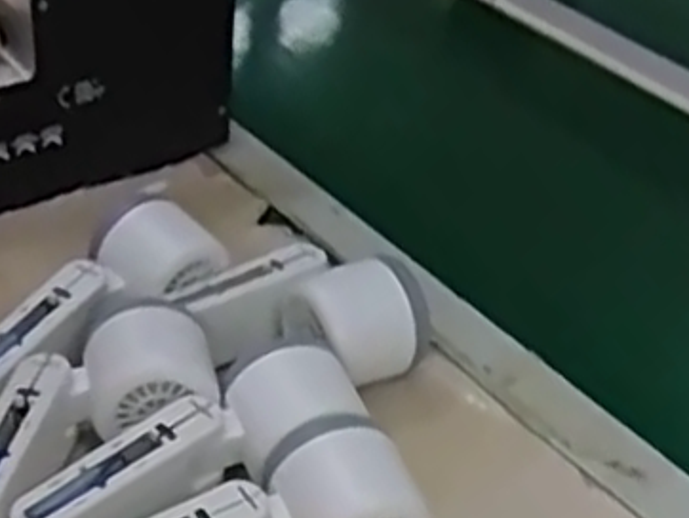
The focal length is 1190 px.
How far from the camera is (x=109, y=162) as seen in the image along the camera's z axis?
0.680 metres

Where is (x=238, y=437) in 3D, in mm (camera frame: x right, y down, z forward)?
(-45, 76, 505)

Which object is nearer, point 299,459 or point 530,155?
point 299,459

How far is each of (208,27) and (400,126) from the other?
1449 mm

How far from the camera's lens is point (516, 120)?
81.42 inches

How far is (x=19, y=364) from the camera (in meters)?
0.506

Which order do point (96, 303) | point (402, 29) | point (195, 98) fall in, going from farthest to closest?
point (402, 29) > point (195, 98) > point (96, 303)

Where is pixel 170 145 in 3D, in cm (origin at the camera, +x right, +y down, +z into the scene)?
(-10.2, -6.6, 70.2)

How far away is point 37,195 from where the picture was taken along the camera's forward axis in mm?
663

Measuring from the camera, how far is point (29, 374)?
1.647 feet

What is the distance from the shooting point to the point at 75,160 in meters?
0.664

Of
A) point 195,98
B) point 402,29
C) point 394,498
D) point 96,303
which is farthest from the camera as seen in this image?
point 402,29

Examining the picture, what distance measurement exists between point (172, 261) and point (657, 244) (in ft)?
5.551

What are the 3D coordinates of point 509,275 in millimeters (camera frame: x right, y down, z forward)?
(299, 33, 2239)

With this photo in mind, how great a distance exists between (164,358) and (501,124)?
1612 mm

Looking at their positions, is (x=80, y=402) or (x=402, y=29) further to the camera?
(x=402, y=29)

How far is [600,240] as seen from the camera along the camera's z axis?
2.159 metres

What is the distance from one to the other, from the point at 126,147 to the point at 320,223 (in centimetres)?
12.0

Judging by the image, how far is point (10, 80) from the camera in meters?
0.618

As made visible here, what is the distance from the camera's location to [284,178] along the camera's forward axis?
72.2 cm

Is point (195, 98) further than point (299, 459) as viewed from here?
Yes

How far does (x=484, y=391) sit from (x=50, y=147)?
26.9 centimetres

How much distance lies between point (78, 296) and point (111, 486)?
122 millimetres
